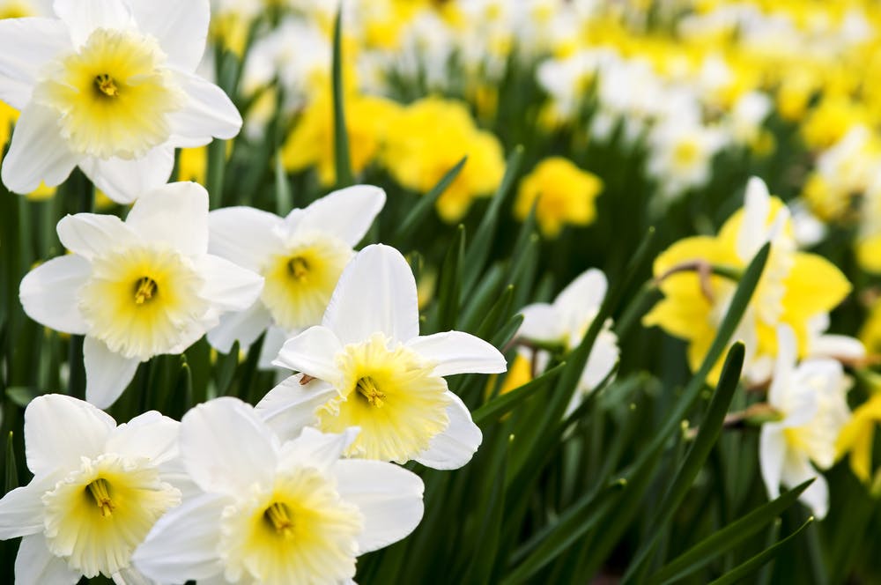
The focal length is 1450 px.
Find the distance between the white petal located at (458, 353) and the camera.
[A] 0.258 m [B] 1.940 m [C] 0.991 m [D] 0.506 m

D

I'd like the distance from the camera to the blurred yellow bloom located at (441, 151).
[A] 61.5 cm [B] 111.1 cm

B

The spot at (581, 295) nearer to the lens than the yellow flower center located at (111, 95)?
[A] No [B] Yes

A

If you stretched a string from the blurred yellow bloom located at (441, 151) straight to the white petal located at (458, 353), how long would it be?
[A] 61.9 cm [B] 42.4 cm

A

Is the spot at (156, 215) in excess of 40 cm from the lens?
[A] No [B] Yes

B

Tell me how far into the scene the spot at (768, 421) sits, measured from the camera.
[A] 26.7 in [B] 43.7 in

A

